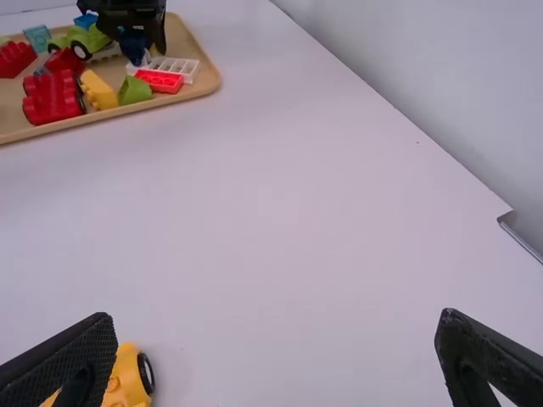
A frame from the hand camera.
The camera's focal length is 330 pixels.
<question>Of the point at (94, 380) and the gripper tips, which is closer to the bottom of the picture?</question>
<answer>the point at (94, 380)</answer>
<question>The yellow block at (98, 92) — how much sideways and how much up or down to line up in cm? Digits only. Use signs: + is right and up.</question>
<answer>-21.3, 2.3</answer>
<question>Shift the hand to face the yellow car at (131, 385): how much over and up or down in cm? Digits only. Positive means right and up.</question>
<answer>-9.0, -11.8</answer>
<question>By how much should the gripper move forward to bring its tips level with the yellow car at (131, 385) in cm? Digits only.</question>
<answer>6.7</answer>
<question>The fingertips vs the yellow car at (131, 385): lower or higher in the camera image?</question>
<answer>higher</answer>
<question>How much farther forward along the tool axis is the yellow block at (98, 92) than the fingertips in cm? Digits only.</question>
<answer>35.0</answer>
